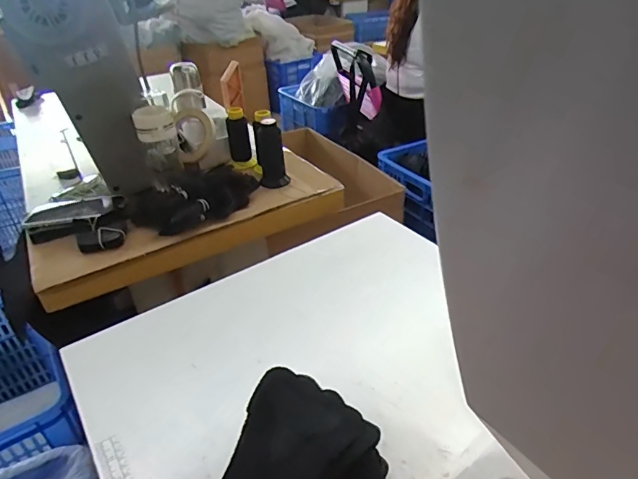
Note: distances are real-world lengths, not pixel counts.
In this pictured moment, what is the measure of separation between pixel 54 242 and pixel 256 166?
0.40 meters

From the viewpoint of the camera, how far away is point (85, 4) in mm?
657

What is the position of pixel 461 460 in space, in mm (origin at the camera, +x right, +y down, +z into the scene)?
(137, 212, 429)

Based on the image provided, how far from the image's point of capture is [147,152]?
2.523ft

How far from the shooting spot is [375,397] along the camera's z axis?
48.7 cm

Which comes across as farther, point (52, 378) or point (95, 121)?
point (52, 378)

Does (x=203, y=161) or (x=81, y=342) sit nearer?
(x=81, y=342)

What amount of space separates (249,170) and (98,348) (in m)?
0.46

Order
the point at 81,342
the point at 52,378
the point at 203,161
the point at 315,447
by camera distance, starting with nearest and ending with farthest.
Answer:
1. the point at 315,447
2. the point at 81,342
3. the point at 203,161
4. the point at 52,378

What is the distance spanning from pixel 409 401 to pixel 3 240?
152.7 cm

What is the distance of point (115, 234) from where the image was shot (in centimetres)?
71.4

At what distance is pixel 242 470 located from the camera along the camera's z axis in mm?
377

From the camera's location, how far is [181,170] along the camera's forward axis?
81.6 centimetres

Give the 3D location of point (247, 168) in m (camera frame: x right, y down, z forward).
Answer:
(-0.147, -0.144, 0.917)

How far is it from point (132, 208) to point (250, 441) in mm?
522

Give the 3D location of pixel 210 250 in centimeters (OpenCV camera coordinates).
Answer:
(-18.3, 1.9, 76.0)

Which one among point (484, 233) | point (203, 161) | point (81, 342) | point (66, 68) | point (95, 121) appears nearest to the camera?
point (484, 233)

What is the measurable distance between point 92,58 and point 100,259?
11.98 inches

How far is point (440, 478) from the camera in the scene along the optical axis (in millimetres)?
414

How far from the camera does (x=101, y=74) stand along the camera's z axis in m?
0.68

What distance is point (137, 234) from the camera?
2.329ft

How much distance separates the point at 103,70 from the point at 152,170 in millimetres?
181
